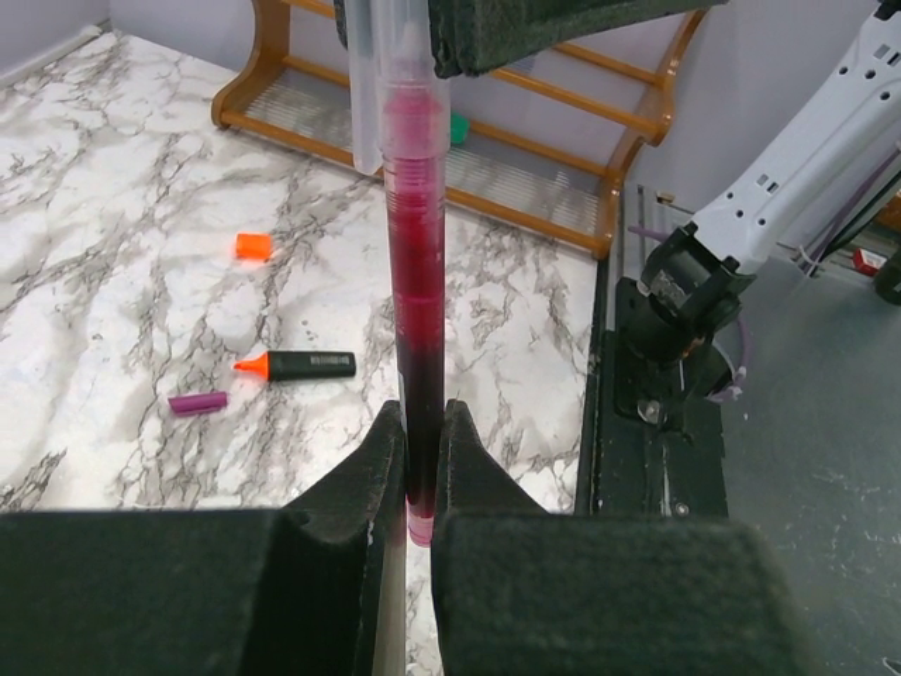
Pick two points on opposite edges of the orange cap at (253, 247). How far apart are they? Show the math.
True span ~ 3.8 cm
Edge pixels: (232, 247), (273, 247)
Span in pixels = 273 - 232 = 41 px
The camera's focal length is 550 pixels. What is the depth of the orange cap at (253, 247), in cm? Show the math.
Distance from the camera = focal length * true span / span in pixels = 550 * 3.8 / 41 = 51.0 cm
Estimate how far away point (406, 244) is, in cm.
9.5
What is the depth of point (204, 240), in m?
0.542
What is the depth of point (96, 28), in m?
0.740
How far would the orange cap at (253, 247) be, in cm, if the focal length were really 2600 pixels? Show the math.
Distance from the camera = focal length * true span / span in pixels = 2600 * 3.8 / 41 = 241.0 cm
